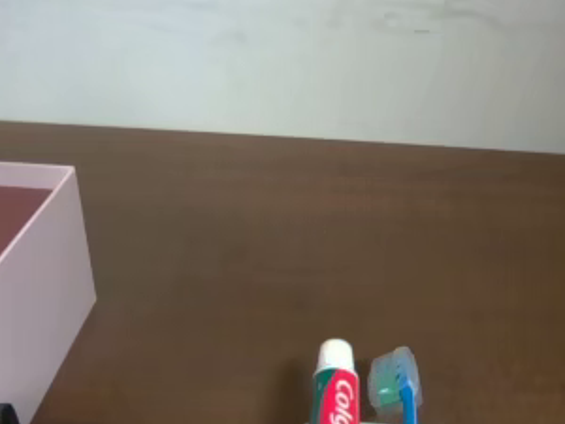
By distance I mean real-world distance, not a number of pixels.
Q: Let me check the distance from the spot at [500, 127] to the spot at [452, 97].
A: 60 mm
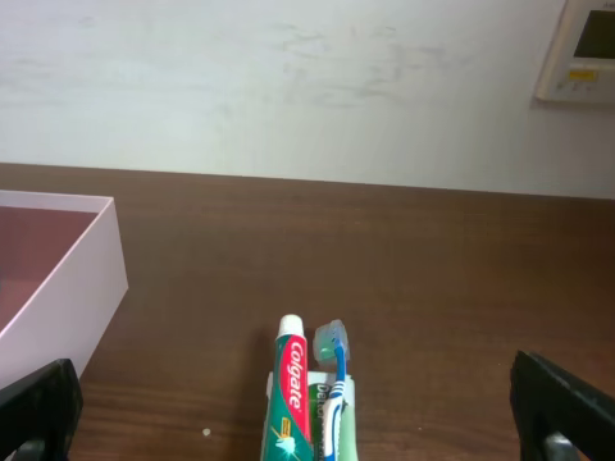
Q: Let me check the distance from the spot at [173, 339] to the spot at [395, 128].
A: 422 mm
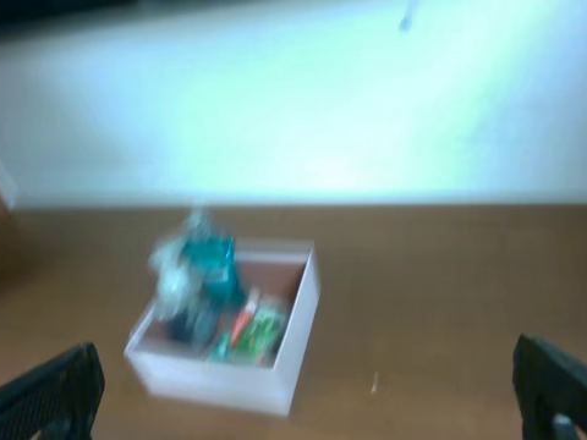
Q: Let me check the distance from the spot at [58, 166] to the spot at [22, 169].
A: 113 mm
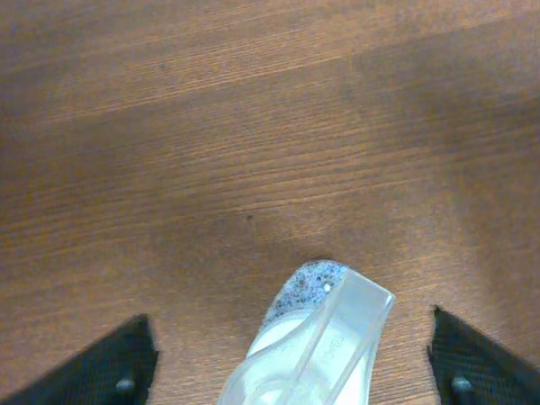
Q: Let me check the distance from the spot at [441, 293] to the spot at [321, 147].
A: 129 mm
